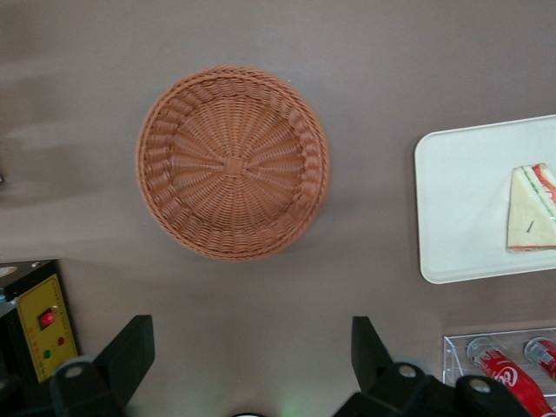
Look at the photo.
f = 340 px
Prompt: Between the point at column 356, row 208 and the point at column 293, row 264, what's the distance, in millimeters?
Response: The distance from the point at column 356, row 208 to the point at column 293, row 264 is 150 millimetres.

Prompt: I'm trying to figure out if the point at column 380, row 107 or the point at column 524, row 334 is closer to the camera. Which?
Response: Of the point at column 380, row 107 and the point at column 524, row 334, nearest the camera position is the point at column 380, row 107.

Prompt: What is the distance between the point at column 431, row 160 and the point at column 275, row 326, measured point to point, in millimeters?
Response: The distance separating the point at column 431, row 160 and the point at column 275, row 326 is roughly 404 millimetres.

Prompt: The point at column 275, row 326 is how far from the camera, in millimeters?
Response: The estimated depth of the point at column 275, row 326 from the camera is 635 millimetres.

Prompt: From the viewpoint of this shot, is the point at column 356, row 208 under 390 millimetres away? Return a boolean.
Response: False

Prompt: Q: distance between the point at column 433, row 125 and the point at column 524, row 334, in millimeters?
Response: The point at column 433, row 125 and the point at column 524, row 334 sit about 437 millimetres from each other.

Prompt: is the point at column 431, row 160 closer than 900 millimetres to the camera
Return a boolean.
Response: True

